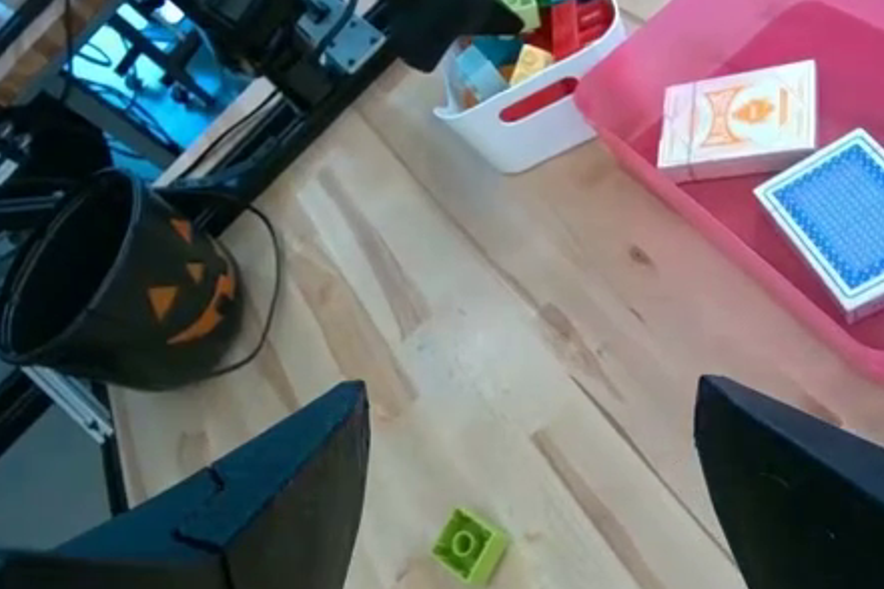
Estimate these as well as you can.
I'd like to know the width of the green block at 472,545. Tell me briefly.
The span of the green block at 472,545 from edge to edge is 3.8 cm.

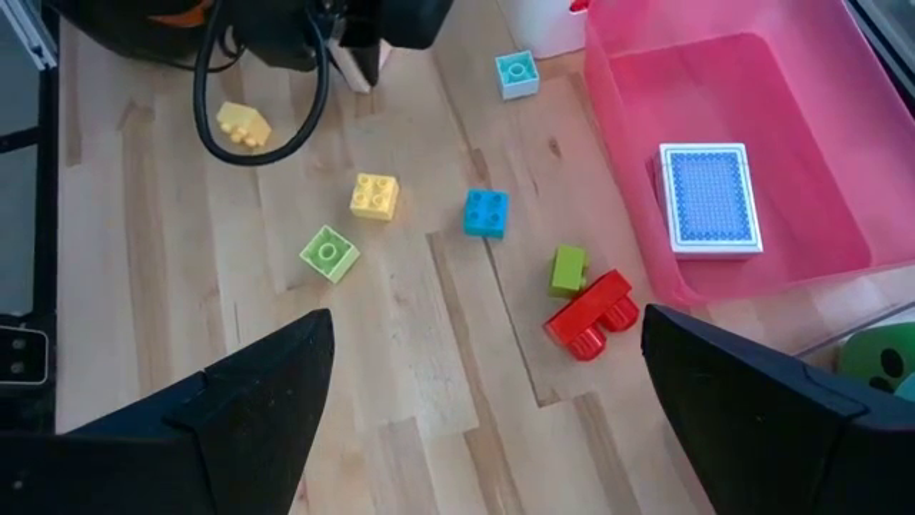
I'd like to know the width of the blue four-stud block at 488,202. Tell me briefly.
The span of the blue four-stud block at 488,202 from edge to edge is 3.3 cm.

